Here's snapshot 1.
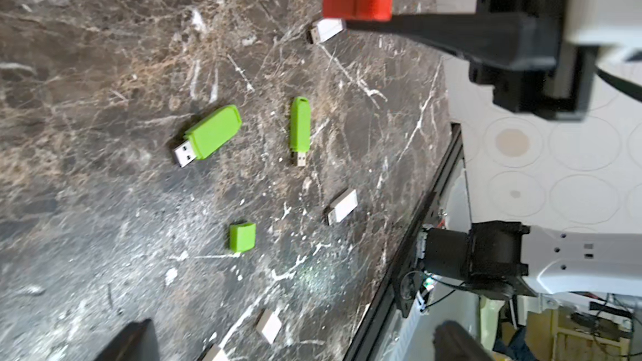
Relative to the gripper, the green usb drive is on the left.
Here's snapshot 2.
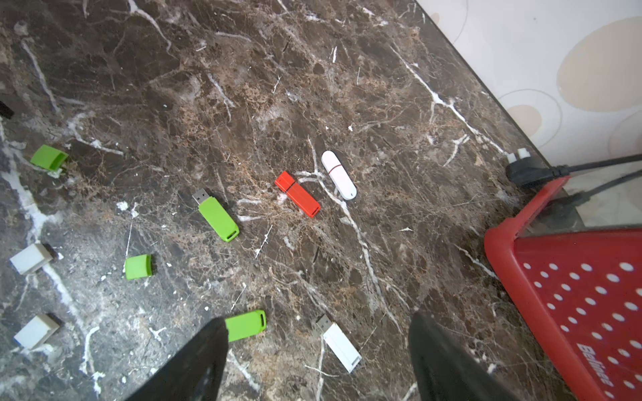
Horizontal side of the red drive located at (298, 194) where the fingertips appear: right
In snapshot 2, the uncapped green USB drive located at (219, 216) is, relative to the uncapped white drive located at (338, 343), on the left.
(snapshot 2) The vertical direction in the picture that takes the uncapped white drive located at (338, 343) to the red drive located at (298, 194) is up.
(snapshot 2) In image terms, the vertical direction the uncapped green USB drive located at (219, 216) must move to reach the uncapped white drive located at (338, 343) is down.
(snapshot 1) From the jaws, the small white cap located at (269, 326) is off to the left as seen in the photo.
